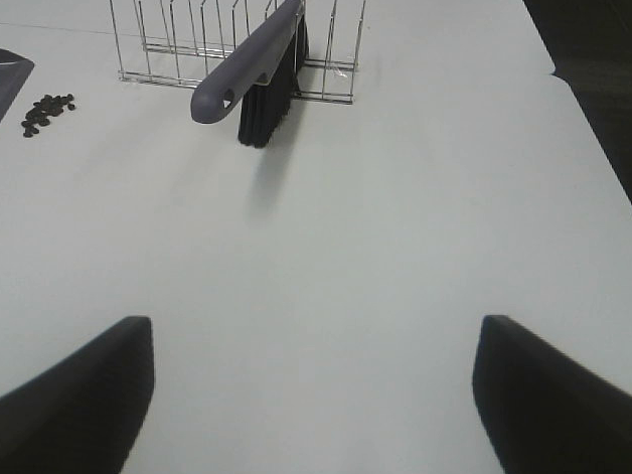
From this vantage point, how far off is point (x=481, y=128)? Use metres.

0.615 metres.

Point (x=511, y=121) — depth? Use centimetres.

62.8 centimetres.

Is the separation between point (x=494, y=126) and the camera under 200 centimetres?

Yep.

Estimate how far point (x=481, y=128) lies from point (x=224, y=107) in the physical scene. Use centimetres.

34.7 centimetres.

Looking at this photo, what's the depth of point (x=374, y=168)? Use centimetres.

55.6 centimetres.

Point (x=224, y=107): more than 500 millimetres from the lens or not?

Nope.

